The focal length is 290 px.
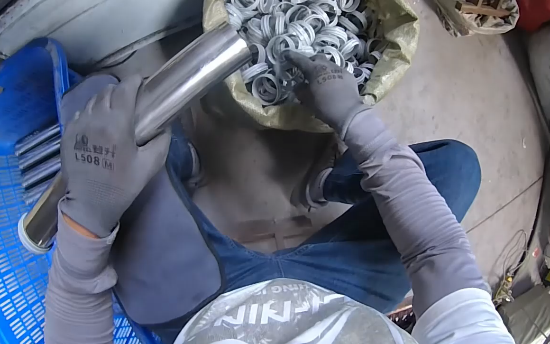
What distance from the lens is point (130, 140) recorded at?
24.2cm

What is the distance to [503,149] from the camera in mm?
939

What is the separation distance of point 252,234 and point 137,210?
1.735 ft

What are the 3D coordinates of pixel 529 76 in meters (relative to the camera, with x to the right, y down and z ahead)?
(1.195, -0.447, 0.922)

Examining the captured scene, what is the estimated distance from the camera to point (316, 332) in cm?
26.4

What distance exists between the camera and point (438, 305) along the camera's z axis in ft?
0.839

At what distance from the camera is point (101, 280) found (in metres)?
0.268

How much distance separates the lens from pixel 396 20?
548mm

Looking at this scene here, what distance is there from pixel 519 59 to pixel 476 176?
3.390 feet

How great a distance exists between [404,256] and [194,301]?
0.975 feet

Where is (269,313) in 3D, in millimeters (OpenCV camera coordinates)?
(-7, 167, 318)

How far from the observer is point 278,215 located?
0.856m

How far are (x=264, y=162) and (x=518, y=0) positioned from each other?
1324mm

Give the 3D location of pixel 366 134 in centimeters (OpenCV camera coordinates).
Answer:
(12.3, -5.0, 37.8)

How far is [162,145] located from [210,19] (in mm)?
316

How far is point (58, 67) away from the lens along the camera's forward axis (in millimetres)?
410

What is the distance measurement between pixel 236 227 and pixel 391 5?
2.367ft

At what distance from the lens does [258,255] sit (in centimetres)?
47.5
